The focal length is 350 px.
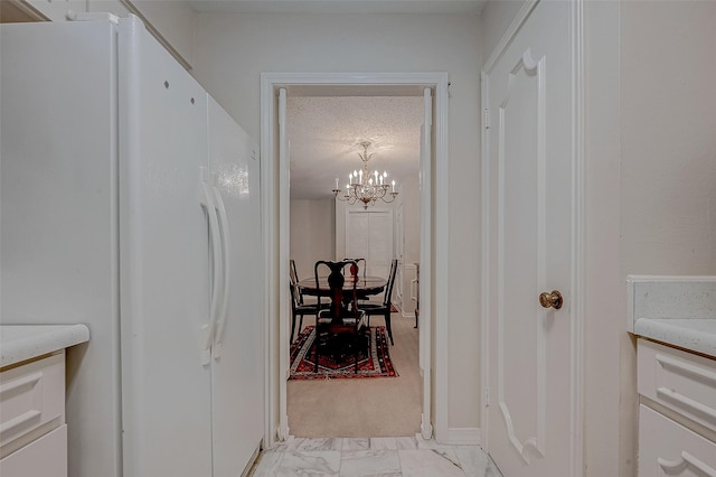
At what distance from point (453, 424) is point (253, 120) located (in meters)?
2.02

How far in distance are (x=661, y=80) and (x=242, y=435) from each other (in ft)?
6.31

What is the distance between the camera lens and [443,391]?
1919 millimetres

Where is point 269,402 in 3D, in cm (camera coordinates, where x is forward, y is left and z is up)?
(189, 48, -89)

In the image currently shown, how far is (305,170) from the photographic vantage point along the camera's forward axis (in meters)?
5.24

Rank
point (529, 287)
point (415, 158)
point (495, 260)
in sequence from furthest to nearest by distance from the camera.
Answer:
point (415, 158)
point (495, 260)
point (529, 287)

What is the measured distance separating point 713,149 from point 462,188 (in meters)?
1.08

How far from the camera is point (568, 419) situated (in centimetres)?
112

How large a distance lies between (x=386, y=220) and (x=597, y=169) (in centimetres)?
622

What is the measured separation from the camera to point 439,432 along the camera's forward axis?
193 centimetres

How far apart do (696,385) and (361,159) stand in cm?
405

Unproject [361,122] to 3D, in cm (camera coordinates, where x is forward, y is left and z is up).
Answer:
(339, -4, 113)

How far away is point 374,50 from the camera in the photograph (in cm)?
193

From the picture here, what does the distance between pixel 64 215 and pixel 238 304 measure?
2.46ft

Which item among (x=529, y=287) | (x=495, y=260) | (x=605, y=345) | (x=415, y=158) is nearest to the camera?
(x=605, y=345)

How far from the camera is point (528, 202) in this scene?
4.52 ft

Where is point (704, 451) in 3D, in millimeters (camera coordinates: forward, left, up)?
(728, -726, -447)

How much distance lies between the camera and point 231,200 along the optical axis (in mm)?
1412

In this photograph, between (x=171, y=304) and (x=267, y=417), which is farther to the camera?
(x=267, y=417)

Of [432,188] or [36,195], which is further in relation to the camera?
[432,188]

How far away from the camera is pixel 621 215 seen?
929mm

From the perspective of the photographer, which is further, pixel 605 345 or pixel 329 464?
pixel 329 464

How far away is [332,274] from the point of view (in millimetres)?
3295
